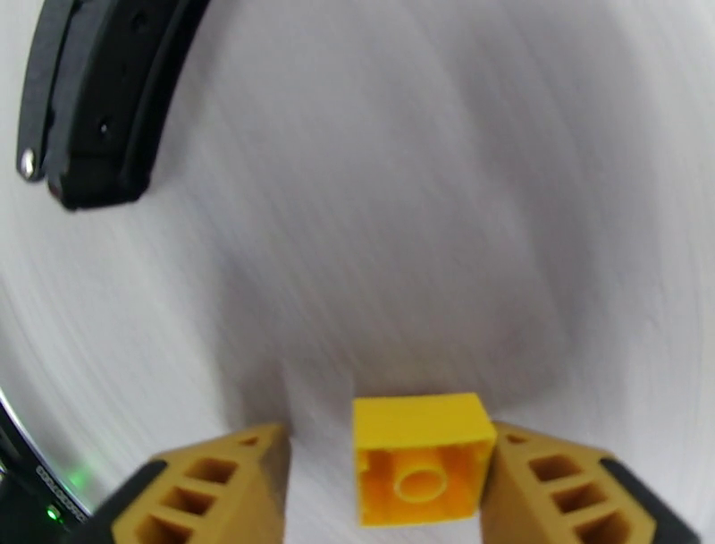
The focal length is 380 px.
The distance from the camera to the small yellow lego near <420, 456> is 7.2 cm.
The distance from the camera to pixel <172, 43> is 6.7 cm.
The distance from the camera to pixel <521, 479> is 6.1 cm.
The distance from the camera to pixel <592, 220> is 8.8 cm.
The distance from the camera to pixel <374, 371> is 9.3 cm.
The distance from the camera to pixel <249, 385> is 9.3 cm.
